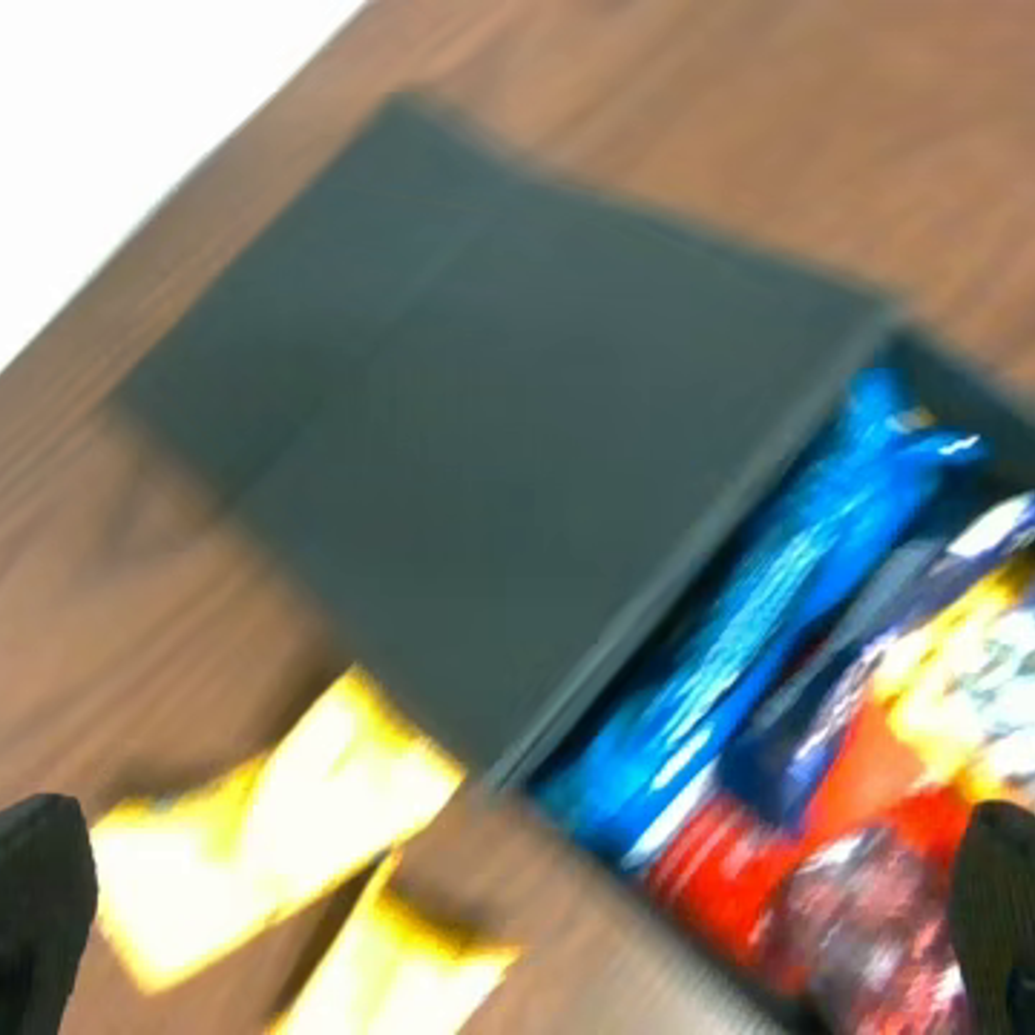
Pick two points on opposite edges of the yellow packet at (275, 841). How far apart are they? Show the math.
Physical span ≈ 5.7 cm
Edge pixels: (232, 770), (310, 898)
Span in pixels = √((310 - 232)² + (898 - 770)²) = 150 px
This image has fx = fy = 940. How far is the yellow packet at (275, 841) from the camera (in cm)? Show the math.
Distance from the camera = focal length × physical span / span in pixels = 940 × 5.7 / 150 = 35.7 cm
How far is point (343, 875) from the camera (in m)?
0.349
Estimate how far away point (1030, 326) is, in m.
0.367
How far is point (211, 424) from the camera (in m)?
0.398
